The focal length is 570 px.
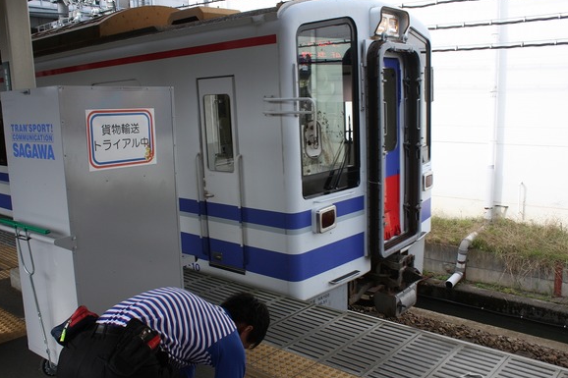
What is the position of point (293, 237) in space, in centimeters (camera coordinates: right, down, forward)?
(7, 37, 431)

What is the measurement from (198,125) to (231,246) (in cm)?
110

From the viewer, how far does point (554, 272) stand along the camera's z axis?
7278mm

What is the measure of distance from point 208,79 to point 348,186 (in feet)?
4.80

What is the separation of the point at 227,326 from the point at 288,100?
2.11 metres

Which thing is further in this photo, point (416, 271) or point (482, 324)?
point (482, 324)

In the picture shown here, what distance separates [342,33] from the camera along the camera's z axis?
14.8 ft

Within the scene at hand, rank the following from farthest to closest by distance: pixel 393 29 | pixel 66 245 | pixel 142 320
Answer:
1. pixel 393 29
2. pixel 66 245
3. pixel 142 320

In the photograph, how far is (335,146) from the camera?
4638 mm

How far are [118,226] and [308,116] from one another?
5.62 feet

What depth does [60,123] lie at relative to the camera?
10.2ft

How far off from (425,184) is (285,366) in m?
2.61

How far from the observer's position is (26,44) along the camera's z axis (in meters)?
4.27

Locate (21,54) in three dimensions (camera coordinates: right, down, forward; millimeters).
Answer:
(-1965, -1006, 4238)

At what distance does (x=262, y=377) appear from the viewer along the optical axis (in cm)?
364

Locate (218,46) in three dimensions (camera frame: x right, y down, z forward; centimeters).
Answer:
(-53, -114, 458)

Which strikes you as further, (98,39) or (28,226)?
(98,39)

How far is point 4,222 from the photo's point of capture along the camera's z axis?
3.66 m

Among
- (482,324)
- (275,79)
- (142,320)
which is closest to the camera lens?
(142,320)

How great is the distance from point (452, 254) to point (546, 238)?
1.26 meters

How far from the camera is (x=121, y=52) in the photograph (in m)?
5.44

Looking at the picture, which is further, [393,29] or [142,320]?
[393,29]

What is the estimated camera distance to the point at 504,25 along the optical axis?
8.38 meters
